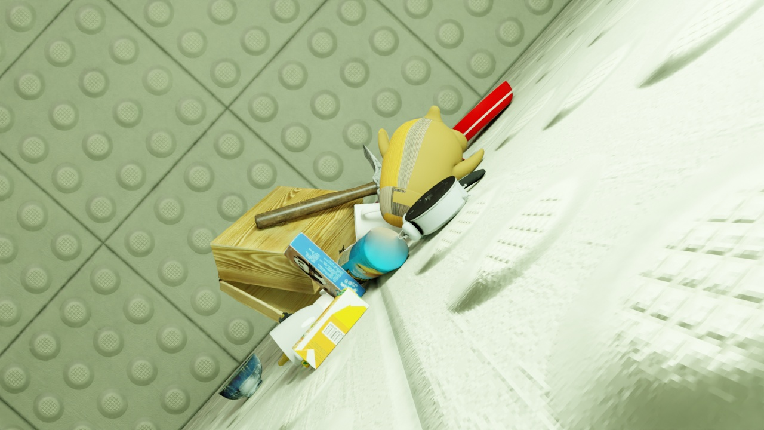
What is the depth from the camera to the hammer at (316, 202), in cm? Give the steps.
Edges: (258, 228), (374, 154)
Actual size across the view ≈ 29.7 cm
Size in pixels = √((374 - 258)² + (228 - 154)²) = 138 px
Focal length ≈ 550 px
Distance from the camera = focal length · actual size / size in pixels = 550 · 29.7 / 138 = 118.4 cm
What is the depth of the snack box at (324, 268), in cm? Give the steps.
Edges: (294, 238), (360, 296)
Actual size across the view ≈ 15.6 cm
Size in pixels = √((360 - 294)² + (296 - 238)²) = 88 px
Distance from the camera = focal length · actual size / size in pixels = 550 · 15.6 / 88 = 97.5 cm
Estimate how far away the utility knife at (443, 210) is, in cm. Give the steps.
Edges: (465, 189), (422, 234)
Actual size across the view ≈ 9.9 cm
Size in pixels = √((465 - 422)² + (234 - 189)²) = 62 px
Distance from the camera = focal length · actual size / size in pixels = 550 · 9.9 / 62 = 87.8 cm
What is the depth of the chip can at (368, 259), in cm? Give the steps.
Edges: (350, 275), (400, 235)
Actual size across the view ≈ 10.8 cm
Size in pixels = √((400 - 350)² + (275 - 235)²) = 64 px
Distance from the camera = focal length · actual size / size in pixels = 550 · 10.8 / 64 = 92.8 cm
